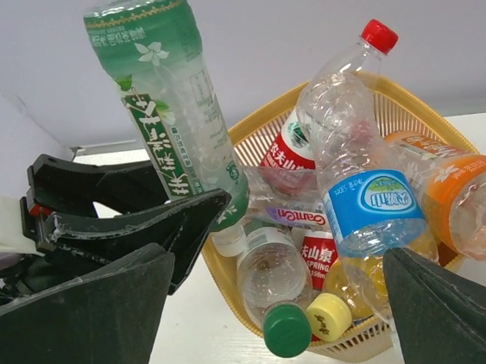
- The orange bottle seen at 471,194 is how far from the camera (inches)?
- 8.6 in
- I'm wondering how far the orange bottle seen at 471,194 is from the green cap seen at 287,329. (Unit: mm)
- 142 mm
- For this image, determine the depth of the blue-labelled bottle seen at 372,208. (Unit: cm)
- 24.4 cm
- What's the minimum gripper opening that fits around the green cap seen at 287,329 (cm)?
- 3.1 cm
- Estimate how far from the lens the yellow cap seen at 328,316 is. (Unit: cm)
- 25.8 cm
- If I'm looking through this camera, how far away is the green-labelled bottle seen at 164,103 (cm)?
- 23.4 cm
